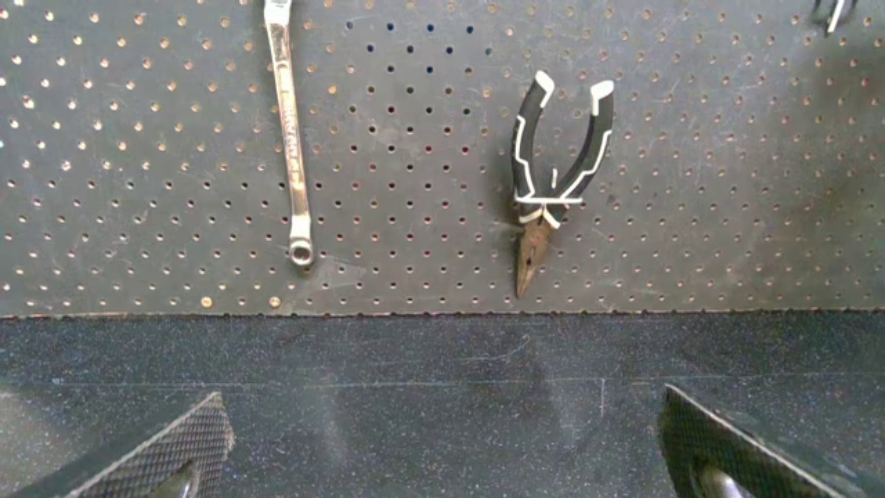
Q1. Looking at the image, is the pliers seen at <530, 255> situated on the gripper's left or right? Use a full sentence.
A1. The lateral correction needed for the pliers seen at <530, 255> is to the right.

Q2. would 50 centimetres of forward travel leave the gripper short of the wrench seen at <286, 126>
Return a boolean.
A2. False

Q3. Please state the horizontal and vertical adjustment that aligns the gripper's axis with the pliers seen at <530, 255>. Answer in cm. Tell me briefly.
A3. The gripper should go 5.8 centimetres right and 7.9 centimetres down.

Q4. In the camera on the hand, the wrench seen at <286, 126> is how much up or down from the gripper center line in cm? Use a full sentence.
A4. Looking through the wrist camera, the vertical separation between the gripper's forward line and the wrench seen at <286, 126> is 1.5 centimetres up.

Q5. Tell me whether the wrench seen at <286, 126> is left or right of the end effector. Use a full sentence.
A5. Relative to the gripper, the wrench seen at <286, 126> is on the left.

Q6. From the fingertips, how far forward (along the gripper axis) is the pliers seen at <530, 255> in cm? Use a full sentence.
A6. The axial distance from the jaws to the pliers seen at <530, 255> is 23.2 centimetres.

